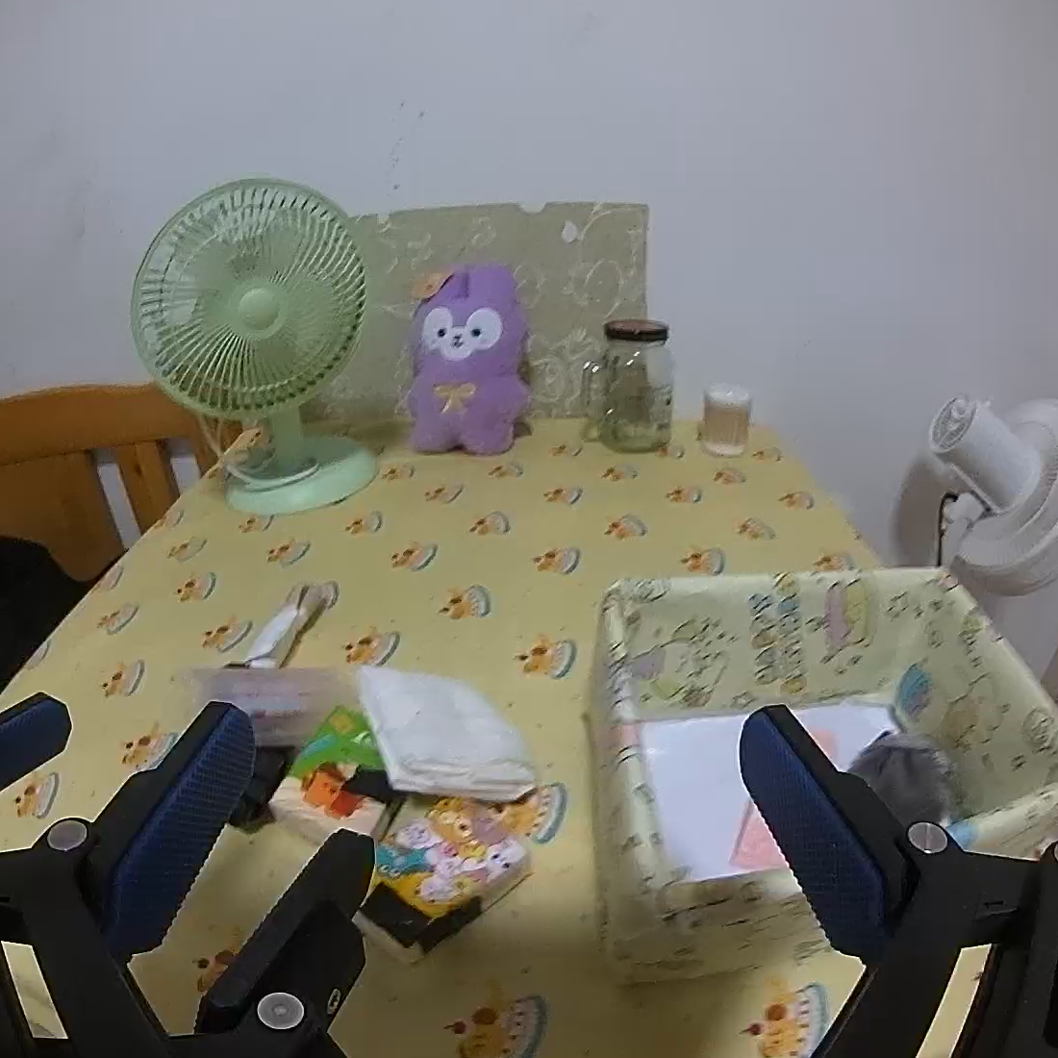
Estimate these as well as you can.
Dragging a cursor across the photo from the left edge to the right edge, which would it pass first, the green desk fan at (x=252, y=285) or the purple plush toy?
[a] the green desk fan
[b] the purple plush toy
[a]
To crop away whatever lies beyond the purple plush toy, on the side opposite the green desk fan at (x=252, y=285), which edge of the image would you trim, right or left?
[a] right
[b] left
[a]
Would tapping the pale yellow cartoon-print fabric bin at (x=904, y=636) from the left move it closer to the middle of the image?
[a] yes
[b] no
[b]
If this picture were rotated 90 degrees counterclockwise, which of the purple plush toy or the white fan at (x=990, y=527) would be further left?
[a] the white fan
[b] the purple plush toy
[b]
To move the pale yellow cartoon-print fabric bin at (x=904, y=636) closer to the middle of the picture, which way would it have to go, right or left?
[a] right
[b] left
[b]
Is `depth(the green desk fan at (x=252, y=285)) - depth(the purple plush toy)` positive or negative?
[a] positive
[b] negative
[b]
